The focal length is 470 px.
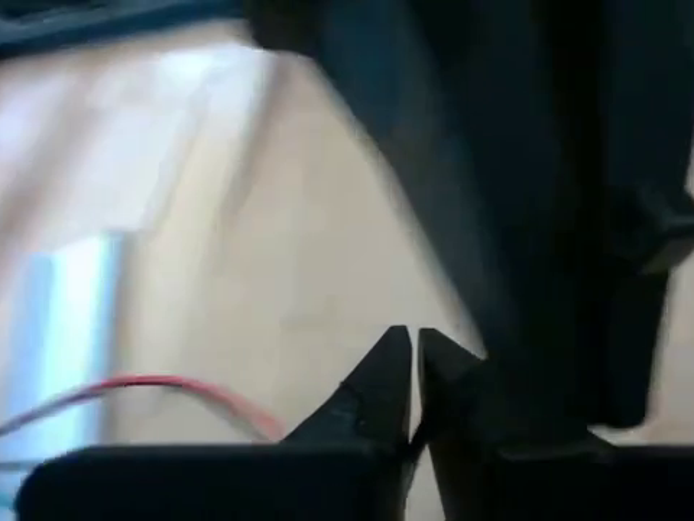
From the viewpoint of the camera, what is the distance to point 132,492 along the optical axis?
3.6cm

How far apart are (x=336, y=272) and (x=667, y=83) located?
0.163 m

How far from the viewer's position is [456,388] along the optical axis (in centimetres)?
7.3

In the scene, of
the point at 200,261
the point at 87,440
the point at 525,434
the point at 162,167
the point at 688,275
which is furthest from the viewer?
the point at 162,167

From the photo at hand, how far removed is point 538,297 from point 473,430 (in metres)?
0.021

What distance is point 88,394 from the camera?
0.716 feet

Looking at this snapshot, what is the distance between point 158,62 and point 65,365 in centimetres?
23.6

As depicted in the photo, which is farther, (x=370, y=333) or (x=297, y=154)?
(x=297, y=154)

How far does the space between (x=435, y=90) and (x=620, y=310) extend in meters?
0.040

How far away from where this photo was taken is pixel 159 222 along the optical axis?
266mm

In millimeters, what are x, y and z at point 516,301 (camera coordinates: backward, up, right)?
(-64, -6, 24)

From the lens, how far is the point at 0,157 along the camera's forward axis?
13.82 inches

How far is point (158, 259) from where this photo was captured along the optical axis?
0.826 ft

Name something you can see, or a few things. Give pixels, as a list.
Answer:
- red wire (152,381)

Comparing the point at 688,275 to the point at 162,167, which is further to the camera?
the point at 162,167

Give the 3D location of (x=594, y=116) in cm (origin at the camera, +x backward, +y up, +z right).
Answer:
(-6.5, 2.0, 3.5)

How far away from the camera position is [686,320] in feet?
0.535

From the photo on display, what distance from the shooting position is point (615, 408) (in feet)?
0.210
